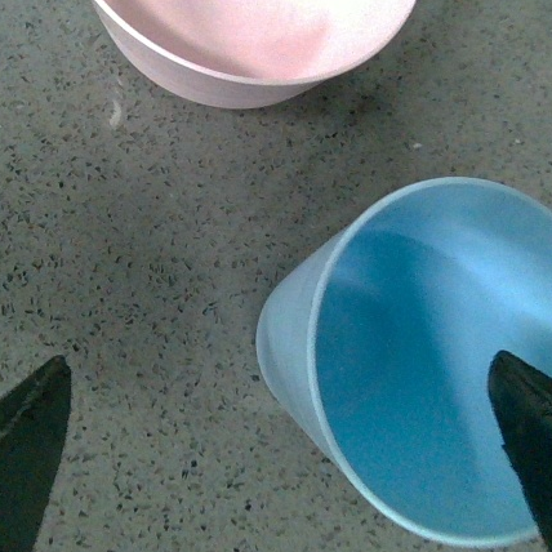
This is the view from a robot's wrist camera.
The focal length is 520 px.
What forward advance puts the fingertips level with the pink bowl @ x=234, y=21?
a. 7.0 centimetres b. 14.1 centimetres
b. 14.1 centimetres
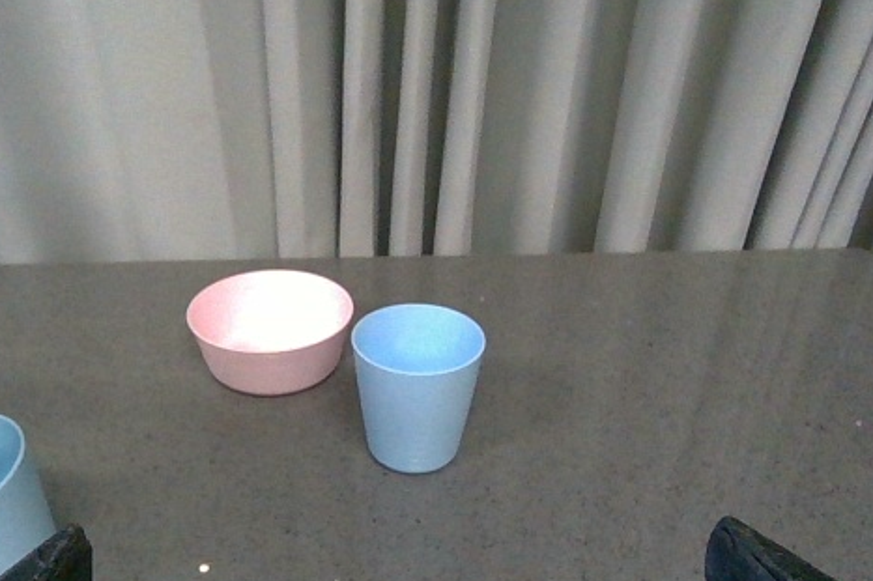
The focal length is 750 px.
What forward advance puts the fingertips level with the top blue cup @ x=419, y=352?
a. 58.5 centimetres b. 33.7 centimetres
b. 33.7 centimetres
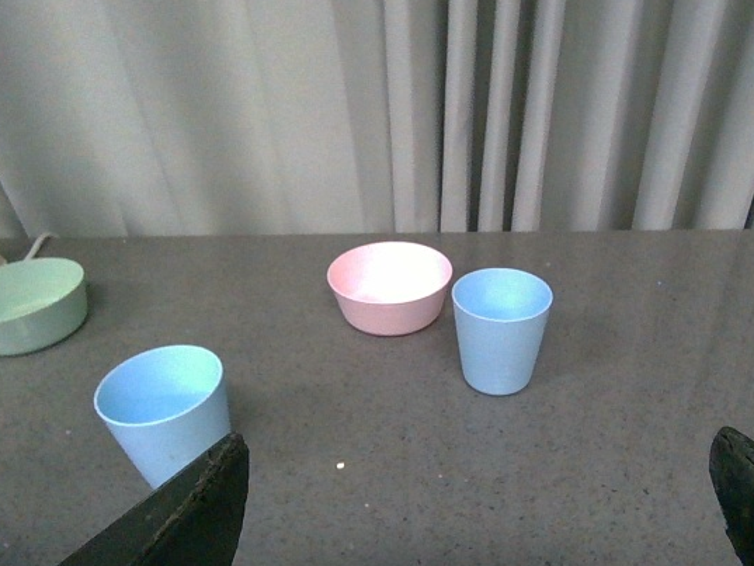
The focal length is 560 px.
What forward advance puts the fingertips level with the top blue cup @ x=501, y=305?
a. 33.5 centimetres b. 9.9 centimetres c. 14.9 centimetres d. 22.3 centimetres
a. 33.5 centimetres
